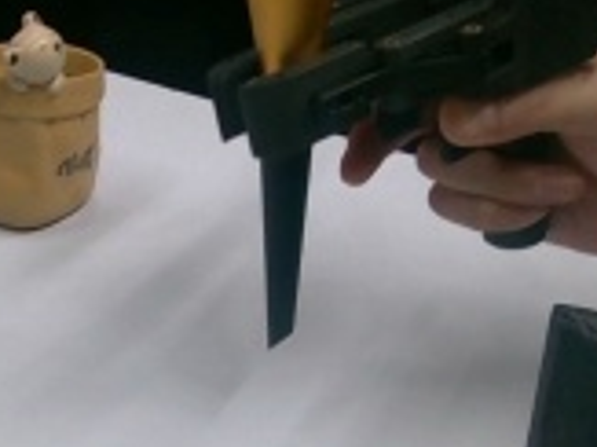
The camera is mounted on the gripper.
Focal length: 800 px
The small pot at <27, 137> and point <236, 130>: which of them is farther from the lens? the small pot at <27, 137>
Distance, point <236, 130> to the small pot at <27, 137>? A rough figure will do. 164 mm
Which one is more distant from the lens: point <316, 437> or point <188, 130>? point <188, 130>
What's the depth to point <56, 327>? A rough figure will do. 331 mm
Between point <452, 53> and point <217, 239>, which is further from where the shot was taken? point <217, 239>
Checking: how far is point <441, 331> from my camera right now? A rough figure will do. 398 mm
